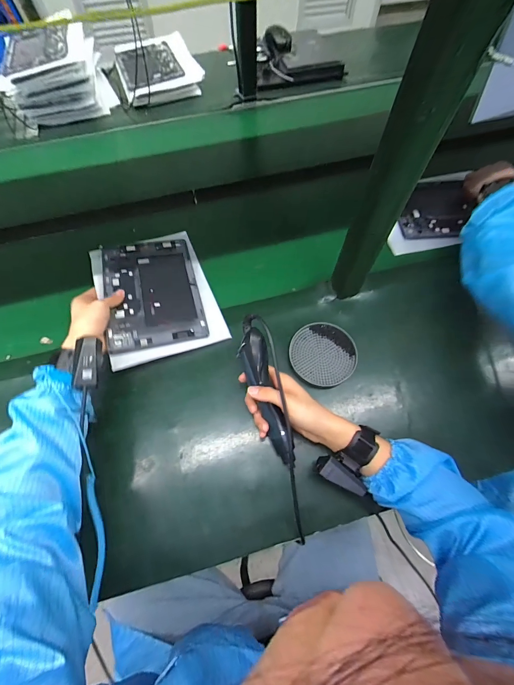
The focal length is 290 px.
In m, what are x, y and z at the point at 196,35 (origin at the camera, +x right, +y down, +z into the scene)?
(-0.199, -1.007, 0.963)

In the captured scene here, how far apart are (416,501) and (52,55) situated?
4.113 feet

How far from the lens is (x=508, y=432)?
530mm

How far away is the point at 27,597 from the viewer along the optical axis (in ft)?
0.826

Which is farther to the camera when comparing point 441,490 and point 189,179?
point 189,179

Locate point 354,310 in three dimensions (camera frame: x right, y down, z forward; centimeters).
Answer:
(19.4, -6.3, 58.7)

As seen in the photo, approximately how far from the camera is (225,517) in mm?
435

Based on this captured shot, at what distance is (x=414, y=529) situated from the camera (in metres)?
0.395

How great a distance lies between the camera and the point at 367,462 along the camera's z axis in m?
0.403

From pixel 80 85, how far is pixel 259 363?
0.966 meters

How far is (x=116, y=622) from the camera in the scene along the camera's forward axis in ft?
1.702

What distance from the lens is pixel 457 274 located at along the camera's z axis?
525mm

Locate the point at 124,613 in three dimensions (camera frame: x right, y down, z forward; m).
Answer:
(-0.234, 0.479, 0.518)

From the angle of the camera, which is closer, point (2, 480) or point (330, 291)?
point (2, 480)

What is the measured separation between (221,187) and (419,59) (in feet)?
1.686

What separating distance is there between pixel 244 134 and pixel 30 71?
1.857ft

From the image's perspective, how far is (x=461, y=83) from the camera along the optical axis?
10.15 inches

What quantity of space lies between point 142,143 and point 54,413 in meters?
0.922

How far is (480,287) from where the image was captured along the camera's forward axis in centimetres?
46.4

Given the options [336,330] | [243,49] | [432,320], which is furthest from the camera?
[243,49]

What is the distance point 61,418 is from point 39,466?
5.9cm

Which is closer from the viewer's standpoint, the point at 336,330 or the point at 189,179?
the point at 336,330

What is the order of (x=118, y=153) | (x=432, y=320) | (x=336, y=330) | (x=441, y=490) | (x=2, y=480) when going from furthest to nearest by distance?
(x=118, y=153) > (x=432, y=320) > (x=336, y=330) > (x=441, y=490) > (x=2, y=480)
